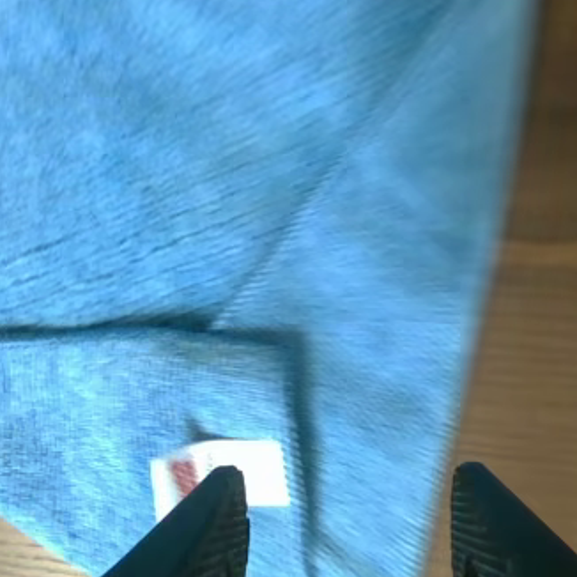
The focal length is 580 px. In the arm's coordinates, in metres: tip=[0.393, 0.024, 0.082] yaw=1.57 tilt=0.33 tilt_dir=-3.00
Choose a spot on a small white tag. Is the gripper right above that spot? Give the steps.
Small white tag: pixel (179, 469)
Going straight down, the gripper lands at: (357, 379)
Gap right in the picture ≈ -0.060 m
Gap up in the picture ≈ -0.032 m
Picture right, in the arm's axes = (cos(yaw), sin(yaw)) = (cos(1.57), sin(1.57)) = (0.001, 1.000)
Picture up, in the arm's axes = (-sin(yaw), cos(yaw)) = (-1.000, 0.001)
Move = gap right × picture right + gap up × picture up = -0.060 × (0.001, 1.000) + (-0.032) × (-1.000, 0.001) = (0.032, -0.060) m
New position = tip + move = (0.393, 0.024) + (0.032, -0.060) = (0.425, -0.036) m
Distance to move = √(0.032² + (-0.060)²) = 0.068 m
Lined up (within 0.02 m)? 0.068 ≥ 0.02, so no
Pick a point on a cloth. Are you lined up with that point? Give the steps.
Cloth: pixel (144, 190)
Going straight down, the gripper lands at: (357, 379)
Gap right in the picture ≈ -0.068 m
Gap up in the picture ≈ 0.060 m
Picture right, in the arm's axes = (cos(yaw), sin(yaw)) = (cos(1.57), sin(1.57)) = (0.001, 1.000)
Picture up, in the arm's axes = (-sin(yaw), cos(yaw)) = (-1.000, 0.001)
Move = gap right × picture right + gap up × picture up = -0.068 × (0.001, 1.000) + 0.060 × (-1.000, 0.001) = (-0.060, -0.068) m
New position = tip + move = (0.393, 0.024) + (-0.060, -0.068) = (0.333, -0.044) m
Distance to move = √((-0.060)² + (-0.068)²) = 0.091 m
Lined up (within 0.02 m)? 0.091 ≥ 0.02, so no
